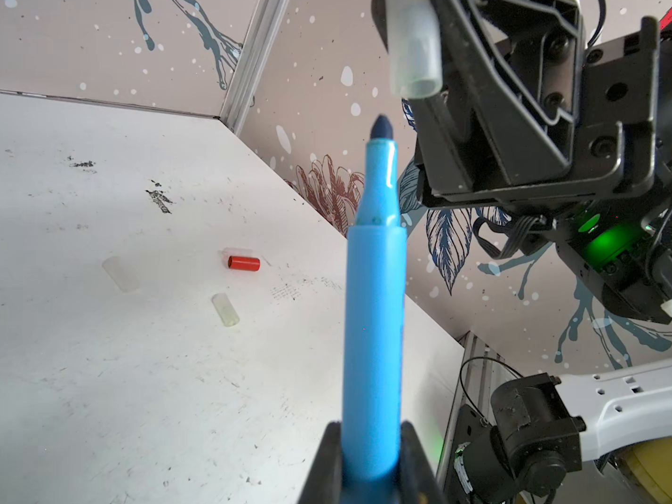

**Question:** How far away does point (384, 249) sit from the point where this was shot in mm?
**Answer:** approximately 67 millimeters

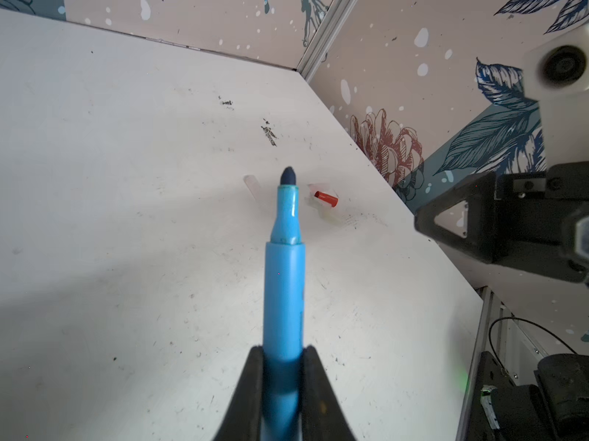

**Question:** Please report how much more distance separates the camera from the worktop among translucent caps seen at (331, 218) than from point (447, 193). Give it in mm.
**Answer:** approximately 242 millimeters

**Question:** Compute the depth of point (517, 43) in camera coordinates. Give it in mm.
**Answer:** approximately 469 millimeters

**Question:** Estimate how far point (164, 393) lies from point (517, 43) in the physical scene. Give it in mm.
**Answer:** approximately 718 millimeters

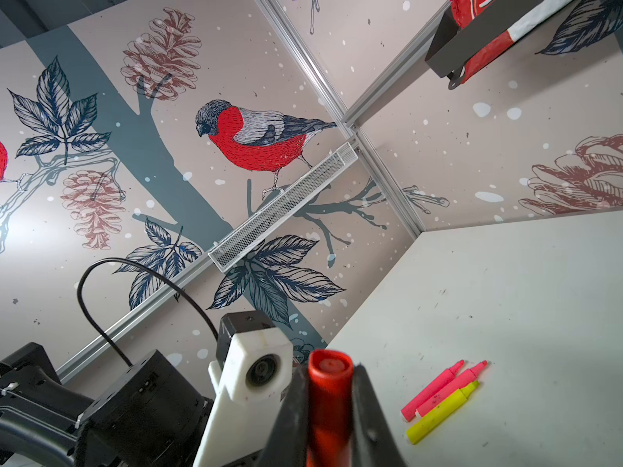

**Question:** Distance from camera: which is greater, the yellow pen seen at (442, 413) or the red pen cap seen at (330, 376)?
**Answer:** the yellow pen

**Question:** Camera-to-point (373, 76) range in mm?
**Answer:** approximately 660 millimeters

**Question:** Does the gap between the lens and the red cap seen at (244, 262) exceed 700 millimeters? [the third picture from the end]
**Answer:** no

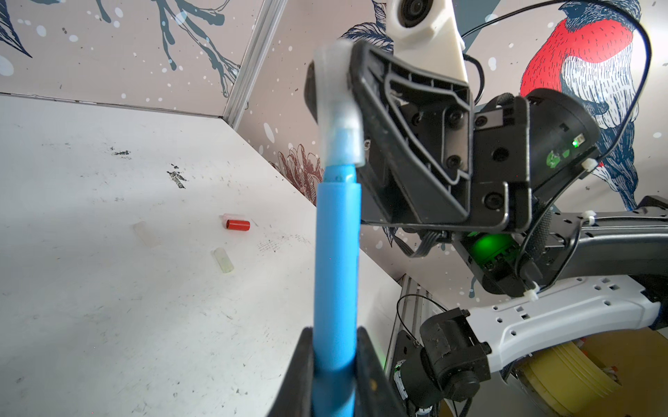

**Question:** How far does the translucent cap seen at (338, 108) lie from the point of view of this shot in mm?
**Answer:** approximately 72 millimeters

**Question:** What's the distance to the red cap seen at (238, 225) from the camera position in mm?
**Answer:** approximately 426 millimeters

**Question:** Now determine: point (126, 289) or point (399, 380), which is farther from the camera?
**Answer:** point (399, 380)

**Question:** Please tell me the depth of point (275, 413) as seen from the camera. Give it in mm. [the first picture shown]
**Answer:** approximately 322 millimeters

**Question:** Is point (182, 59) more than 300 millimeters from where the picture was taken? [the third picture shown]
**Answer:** yes

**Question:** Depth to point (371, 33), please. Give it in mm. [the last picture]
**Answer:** approximately 567 millimeters

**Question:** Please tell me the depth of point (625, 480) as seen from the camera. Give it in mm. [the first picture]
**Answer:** approximately 523 millimeters

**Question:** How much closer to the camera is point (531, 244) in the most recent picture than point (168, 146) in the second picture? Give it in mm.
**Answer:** 117 millimeters

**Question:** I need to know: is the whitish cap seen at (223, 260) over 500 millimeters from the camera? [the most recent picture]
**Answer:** no

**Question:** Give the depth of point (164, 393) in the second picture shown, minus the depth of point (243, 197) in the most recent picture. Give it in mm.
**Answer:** -325 millimeters

